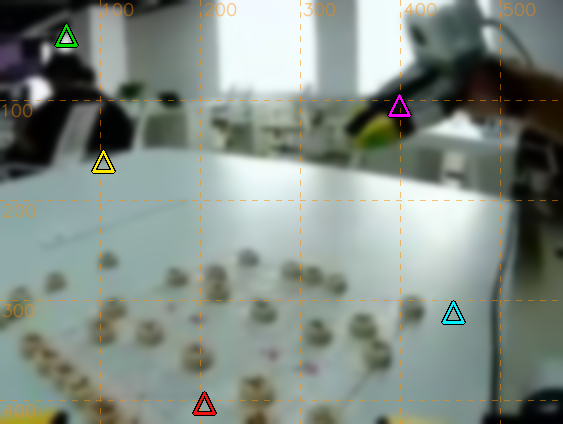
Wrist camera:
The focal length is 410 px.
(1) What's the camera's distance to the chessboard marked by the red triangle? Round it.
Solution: Depth: 27 centimetres.
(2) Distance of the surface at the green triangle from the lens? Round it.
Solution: Close to 554 centimetres.
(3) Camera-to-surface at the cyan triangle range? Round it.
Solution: Depth: 40 centimetres.
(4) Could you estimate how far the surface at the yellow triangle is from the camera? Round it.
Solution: I'd estimate 115 centimetres.
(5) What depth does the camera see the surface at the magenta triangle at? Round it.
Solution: The depth is 39 centimetres.
